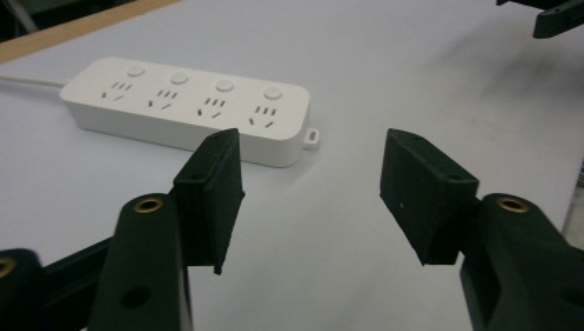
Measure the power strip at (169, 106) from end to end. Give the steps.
Actual span ~ 21.5 cm
Endpoints: (62, 89), (318, 131)
Apparent span = sqrt((318 - 62)**2 + (131 - 89)**2) = 259 px
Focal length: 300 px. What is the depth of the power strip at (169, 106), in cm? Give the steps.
Distance from the camera = focal length * actual span / apparent span = 300 * 21.5 / 259 = 24.9 cm
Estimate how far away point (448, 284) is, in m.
0.182
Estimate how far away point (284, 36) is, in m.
0.372
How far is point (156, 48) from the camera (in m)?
0.348
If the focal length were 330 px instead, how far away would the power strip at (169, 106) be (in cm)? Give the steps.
Distance from the camera = focal length * actual span / apparent span = 330 * 21.5 / 259 = 27.4 cm
